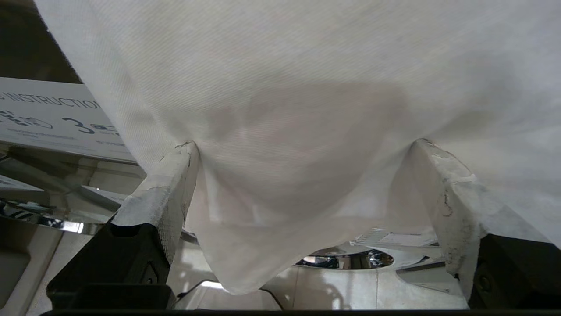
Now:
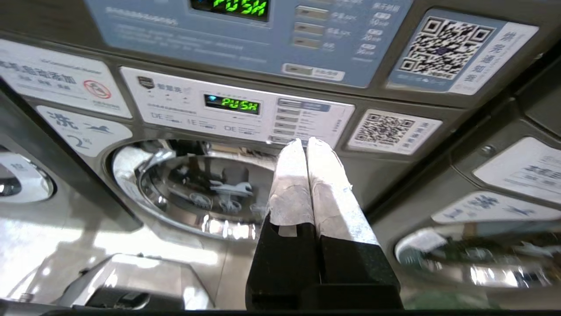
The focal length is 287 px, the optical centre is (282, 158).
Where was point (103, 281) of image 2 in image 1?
[197, 304]
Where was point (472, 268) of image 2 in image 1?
out of view
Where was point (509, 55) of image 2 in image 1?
out of view
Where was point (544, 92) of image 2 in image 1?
out of view
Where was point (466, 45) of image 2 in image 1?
out of view
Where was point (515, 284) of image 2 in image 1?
out of view
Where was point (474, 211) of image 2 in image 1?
out of view
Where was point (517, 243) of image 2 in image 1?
out of view
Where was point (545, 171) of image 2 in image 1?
out of view
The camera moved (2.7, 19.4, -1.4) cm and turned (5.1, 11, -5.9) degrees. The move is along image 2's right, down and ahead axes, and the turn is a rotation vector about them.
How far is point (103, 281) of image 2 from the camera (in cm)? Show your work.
In image 1: (197, 304)
Lens distortion: small
Without the rotation = (197, 304) rotated by (-5.1, -11, 5.9) degrees = (107, 339)
Shift in y = 339 - 281 = 58 px
Pixels from centre = 339 - 158 = 181 px
Depth = (focal length * move down - pixels from centre * move ahead) / shift = (287 * 19.4 - 181 * (-1.4)) / 58 = (5567.8 - (-253.4)) / 58 = 5821.2 / 58 = 100.4 cm
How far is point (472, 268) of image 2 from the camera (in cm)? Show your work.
In image 1: out of view, so can't triangulate
Depth ≈ 81.5 cm
